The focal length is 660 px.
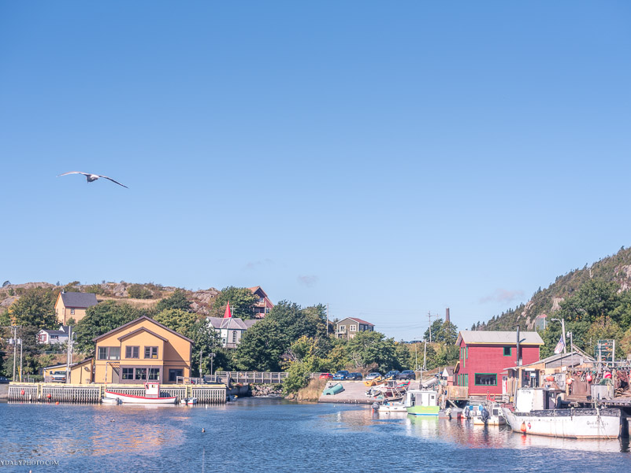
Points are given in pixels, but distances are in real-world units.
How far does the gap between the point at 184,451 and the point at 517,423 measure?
29.6 metres

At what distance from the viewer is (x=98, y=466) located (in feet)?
140

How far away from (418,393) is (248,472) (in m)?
37.5

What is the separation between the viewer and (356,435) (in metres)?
58.5

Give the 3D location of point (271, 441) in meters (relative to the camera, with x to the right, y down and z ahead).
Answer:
(-3.70, 17.20, 55.34)

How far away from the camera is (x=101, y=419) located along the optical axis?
6871 cm

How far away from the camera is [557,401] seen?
62.6 meters

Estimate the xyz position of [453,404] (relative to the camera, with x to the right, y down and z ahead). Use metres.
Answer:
(16.00, 19.47, 76.01)

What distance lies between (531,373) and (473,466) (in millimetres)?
29801

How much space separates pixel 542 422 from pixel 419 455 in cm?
1408

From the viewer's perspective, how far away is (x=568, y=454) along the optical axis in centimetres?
4656

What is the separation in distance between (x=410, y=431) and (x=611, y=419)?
1804 centimetres

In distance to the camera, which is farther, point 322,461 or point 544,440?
point 544,440

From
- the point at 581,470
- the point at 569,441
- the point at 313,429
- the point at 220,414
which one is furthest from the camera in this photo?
the point at 220,414

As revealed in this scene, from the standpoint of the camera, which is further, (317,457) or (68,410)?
(68,410)

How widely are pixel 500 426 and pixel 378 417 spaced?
15.0 metres

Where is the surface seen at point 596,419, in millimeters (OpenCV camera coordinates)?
(22492, 14677, 52158)

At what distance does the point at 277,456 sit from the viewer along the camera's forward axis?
156ft

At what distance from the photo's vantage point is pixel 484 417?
66.5 m

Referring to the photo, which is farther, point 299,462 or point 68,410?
point 68,410

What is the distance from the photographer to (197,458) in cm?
4633

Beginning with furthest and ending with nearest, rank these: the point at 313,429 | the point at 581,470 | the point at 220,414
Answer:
1. the point at 220,414
2. the point at 313,429
3. the point at 581,470

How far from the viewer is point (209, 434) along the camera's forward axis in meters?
58.6
